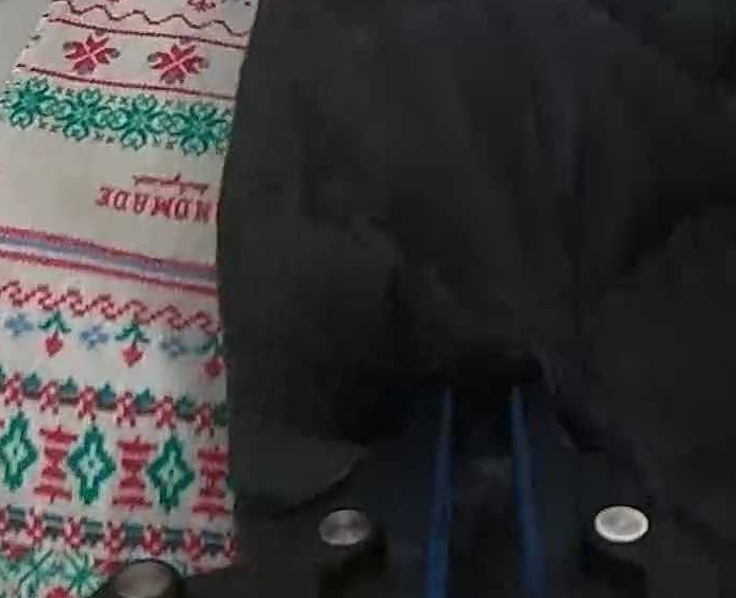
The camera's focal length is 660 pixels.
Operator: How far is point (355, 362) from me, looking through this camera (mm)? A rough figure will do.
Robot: The depth is 121 mm.
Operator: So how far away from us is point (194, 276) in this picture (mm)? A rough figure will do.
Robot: It's about 150 mm away.
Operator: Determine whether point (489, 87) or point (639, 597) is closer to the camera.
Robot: The nearer one is point (639, 597).
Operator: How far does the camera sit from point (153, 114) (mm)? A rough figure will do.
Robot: 161 mm, roughly.
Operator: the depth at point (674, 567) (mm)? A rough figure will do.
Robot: 65 mm, roughly.
